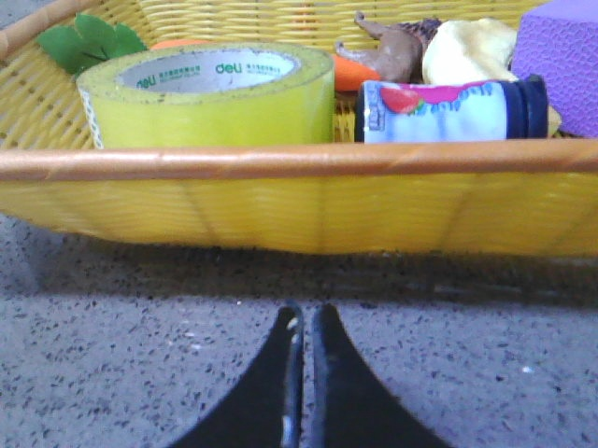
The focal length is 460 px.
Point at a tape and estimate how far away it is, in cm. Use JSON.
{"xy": [210, 98], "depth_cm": 16.8}
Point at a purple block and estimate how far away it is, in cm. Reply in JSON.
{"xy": [566, 48], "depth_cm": 24.3}
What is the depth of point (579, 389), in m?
0.146
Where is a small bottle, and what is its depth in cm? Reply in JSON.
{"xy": [448, 111], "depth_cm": 20.1}
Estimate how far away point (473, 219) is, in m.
0.152
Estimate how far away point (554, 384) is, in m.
0.147
